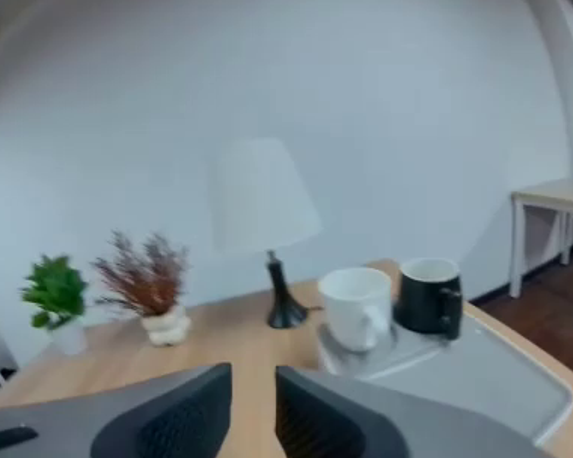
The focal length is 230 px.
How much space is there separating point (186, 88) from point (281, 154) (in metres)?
0.448

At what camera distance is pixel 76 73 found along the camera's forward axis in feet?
1.655

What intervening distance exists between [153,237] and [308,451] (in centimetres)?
68.8

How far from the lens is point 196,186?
2.037 feet

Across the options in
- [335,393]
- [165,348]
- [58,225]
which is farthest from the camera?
[58,225]

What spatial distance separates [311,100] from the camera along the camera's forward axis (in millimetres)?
643

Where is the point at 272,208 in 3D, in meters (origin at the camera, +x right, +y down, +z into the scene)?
(-0.022, -0.032, 0.357)

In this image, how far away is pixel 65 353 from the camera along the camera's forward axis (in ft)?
1.348

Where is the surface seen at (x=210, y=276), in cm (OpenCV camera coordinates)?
(-23.0, 14.3, 65.4)

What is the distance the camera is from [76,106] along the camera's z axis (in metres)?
0.520

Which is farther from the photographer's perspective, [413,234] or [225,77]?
[413,234]

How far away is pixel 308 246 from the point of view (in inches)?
27.19

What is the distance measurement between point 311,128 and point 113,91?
2.042 ft

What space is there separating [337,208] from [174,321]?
54.3 centimetres

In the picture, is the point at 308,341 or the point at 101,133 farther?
the point at 101,133

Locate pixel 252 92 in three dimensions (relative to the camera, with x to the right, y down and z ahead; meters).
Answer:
(-0.086, -0.396, 0.614)

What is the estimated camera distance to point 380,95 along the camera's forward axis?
676 millimetres

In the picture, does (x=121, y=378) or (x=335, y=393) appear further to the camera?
(x=121, y=378)

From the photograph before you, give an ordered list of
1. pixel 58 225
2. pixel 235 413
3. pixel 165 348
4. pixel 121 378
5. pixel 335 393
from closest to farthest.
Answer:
pixel 335 393
pixel 235 413
pixel 121 378
pixel 165 348
pixel 58 225

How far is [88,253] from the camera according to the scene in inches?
22.74

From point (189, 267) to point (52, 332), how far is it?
45.0 cm

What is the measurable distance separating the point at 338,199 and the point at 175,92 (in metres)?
0.577

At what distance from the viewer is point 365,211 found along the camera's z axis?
2.324 ft
